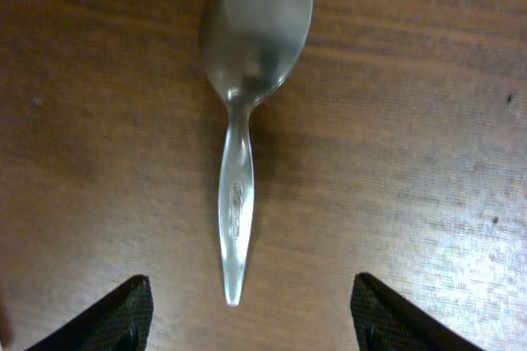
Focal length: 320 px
(1) how far up or down should you move the gripper, in its own frame, to line up on the metal spoon (cm)? Round it. Reply in plain English.
Solution: The gripper's vertical error to the metal spoon, expressed in its own frame, is 7 cm up.
(2) How far away is the metal handle seen at x=236, y=170 from the hand's fingertips (cm)? Round it. Reply in plain English.
Solution: Right now, the metal handle seen at x=236, y=170 is 4 cm from the gripper tips.
(3) How far must I push the gripper forward so the fingertips line up with the metal spoon (cm)? Round it. Reply in plain English.
Solution: To be level with the metal spoon, the gripper must still advance 2 cm.
